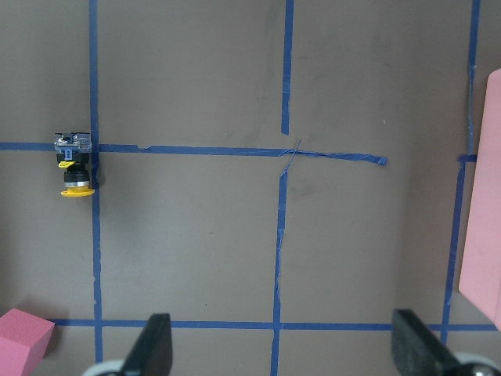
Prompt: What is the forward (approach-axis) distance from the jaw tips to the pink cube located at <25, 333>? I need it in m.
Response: 0.274 metres

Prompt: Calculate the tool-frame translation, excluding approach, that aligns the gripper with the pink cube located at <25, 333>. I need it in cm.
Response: left: 29.8 centimetres, then down: 15.2 centimetres

